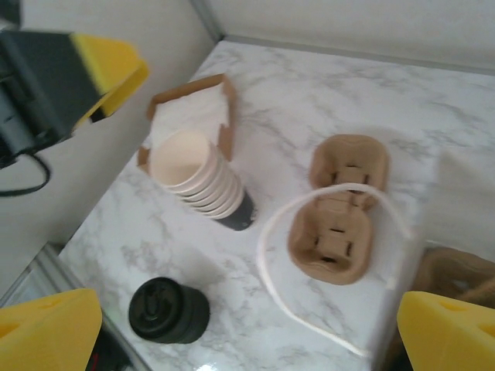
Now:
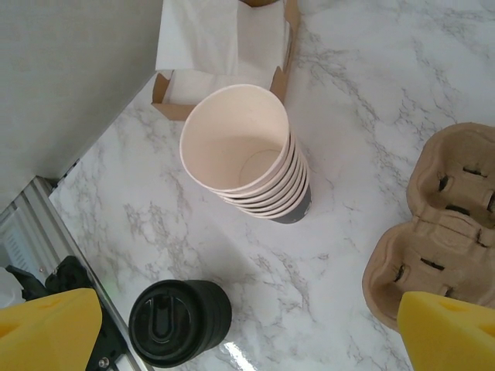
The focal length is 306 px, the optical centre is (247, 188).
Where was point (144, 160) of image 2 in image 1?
[134, 210]
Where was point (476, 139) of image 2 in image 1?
[343, 143]
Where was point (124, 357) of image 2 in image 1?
[128, 367]
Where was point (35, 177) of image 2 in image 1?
[47, 243]
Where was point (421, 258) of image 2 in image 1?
[330, 228]
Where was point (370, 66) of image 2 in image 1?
[286, 116]
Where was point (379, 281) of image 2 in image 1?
[300, 246]
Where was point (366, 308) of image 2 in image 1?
[305, 278]
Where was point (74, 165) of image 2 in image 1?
[78, 227]
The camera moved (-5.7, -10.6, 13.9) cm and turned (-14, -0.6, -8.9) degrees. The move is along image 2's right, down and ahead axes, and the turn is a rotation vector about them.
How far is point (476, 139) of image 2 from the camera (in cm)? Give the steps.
Match in image 1: (343, 143)
Lens distortion: small
Corrected for the turn = (343, 143) rotated by (14, 0.6, 8.9) degrees = (365, 79)
Shift in x = 365 - 476 = -111 px
Pixels from centre = 365 - 247 = 118 px
Depth = (focal length * move right - pixels from centre * move ahead) / shift = (306 * (-5.7) - 118 * 13.9) / (-111) = (-1744.2 - 1640.2) / (-111) = -3384.4 / (-111) = 30.5 cm
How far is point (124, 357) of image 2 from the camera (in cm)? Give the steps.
Match in image 1: (128, 367)
Lens distortion: small
Corrected for the turn = (128, 367) rotated by (14, 0.6, 8.9) degrees = (124, 260)
Shift in y = 260 - 357 = -97 px
Pixels from centre = 260 - 188 = 72 px
Depth = (focal length * move down - pixels from centre * move ahead) / shift = (306 * (-10.6) - 72 * 13.9) / (-97) = (-3243.6 - 1000.8) / (-97) = -4244.4 / (-97) = 43.8 cm
